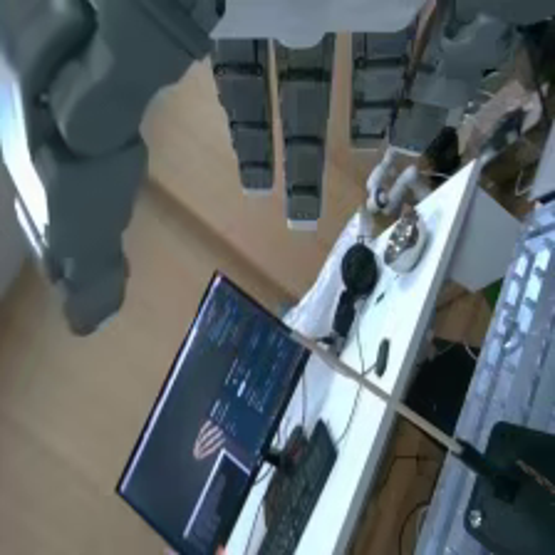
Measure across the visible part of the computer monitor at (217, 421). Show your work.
Physical size ≈ 32.6 cm
Endpoints: (160, 395), (268, 445)
Size in pixels = √((268 - 160)² + (445 - 395)²) = 119 px
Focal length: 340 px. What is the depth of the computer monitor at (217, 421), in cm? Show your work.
Depth = focal length × physical size / size in pixels = 340 × 32.6 / 119 = 93.1 cm
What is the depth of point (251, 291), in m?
2.777
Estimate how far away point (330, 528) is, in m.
0.602
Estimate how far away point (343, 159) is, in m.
3.021
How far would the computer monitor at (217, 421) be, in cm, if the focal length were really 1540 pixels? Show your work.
Depth = focal length × physical size / size in pixels = 1540 × 32.6 / 119 = 421.9 cm
